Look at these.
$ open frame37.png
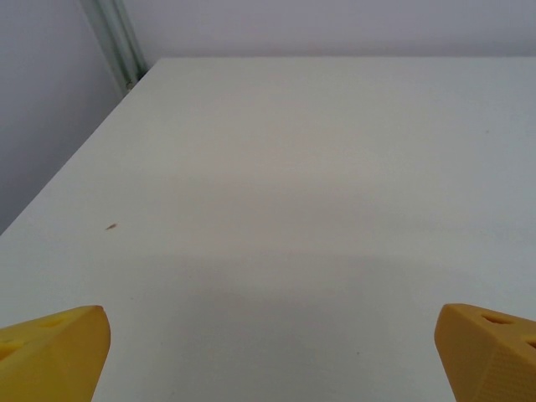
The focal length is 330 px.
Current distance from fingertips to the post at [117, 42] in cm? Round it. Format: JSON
{"result_cm": 41}
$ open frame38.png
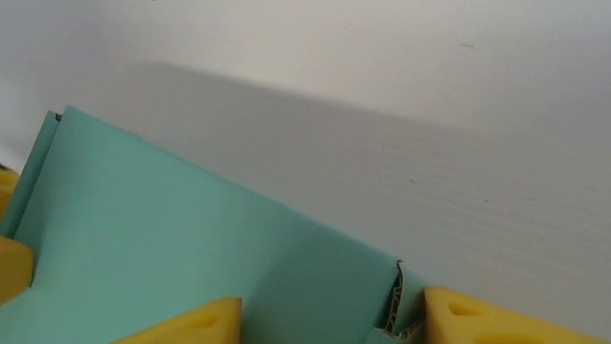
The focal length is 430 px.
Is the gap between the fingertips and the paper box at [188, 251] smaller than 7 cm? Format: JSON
{"result": true}
